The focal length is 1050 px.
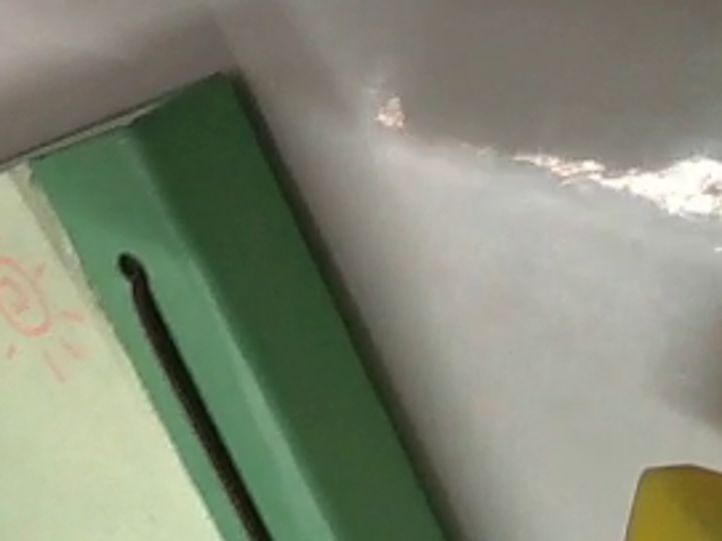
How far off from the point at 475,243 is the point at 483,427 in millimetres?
24

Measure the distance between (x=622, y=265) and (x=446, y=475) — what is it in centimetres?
3.9

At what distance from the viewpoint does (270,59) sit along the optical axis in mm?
114

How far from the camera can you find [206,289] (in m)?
0.112

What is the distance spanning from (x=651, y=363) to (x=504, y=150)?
0.084ft

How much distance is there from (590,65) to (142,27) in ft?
0.176

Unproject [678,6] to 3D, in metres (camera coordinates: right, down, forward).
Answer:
(0.027, -0.023, 0.090)

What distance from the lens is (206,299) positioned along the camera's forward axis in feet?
0.370

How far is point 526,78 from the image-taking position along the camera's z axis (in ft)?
0.329

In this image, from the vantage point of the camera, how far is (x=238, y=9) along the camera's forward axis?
113mm

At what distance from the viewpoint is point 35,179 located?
0.390 ft

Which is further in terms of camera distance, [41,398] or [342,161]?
[41,398]

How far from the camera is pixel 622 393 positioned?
113 millimetres

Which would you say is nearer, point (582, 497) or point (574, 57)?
point (574, 57)

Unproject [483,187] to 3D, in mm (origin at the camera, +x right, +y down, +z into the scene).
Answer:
(12, -9, 109)

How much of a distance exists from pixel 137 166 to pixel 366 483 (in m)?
0.045

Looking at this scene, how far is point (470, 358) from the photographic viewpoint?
0.120 metres

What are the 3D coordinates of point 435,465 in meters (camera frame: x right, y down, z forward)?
(0.009, 0.023, 0.132)

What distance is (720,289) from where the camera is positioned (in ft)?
0.333

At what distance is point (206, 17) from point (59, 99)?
0.097ft
